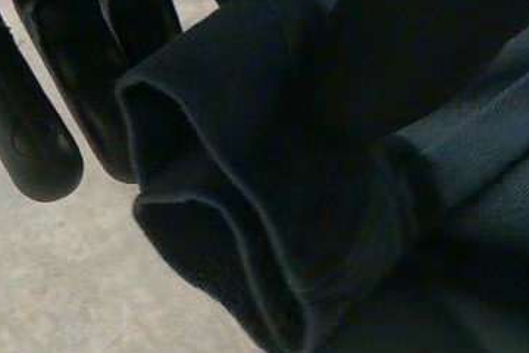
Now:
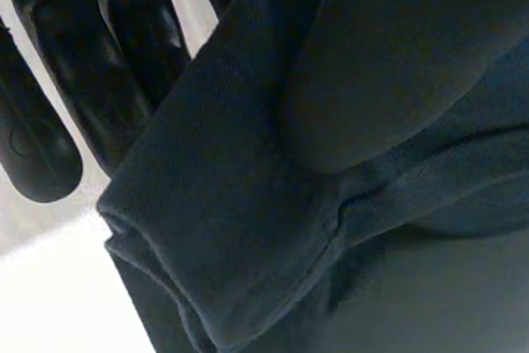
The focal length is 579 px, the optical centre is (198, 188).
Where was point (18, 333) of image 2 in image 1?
out of view
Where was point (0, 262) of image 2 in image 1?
out of view
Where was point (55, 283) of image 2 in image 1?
out of view
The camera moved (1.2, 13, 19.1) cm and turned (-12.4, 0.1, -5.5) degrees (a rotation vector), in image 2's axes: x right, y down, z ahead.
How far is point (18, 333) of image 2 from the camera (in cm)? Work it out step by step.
Same point in image 1: out of view, so can't triangulate
Estimated depth ≈ 48.8 cm
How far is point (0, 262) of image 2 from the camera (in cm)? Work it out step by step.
Same point in image 1: out of view, so can't triangulate
Estimated depth ≈ 62.8 cm
